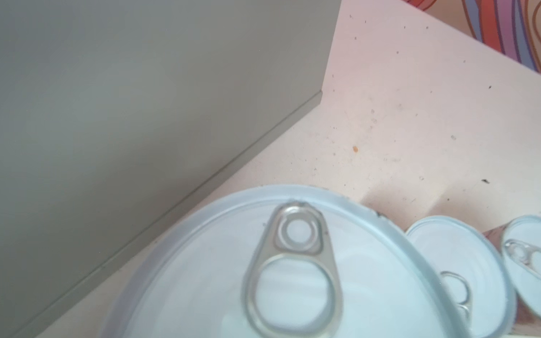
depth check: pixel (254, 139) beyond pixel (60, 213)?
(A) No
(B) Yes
B
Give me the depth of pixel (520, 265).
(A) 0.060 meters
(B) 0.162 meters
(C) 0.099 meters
B
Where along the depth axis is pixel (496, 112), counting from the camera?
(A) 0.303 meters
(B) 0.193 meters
A
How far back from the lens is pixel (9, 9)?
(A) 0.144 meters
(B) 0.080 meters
B
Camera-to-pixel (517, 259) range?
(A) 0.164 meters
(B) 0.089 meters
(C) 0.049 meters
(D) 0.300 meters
A
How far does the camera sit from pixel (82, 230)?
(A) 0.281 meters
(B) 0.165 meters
B
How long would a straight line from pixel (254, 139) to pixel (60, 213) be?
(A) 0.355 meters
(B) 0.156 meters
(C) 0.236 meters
B
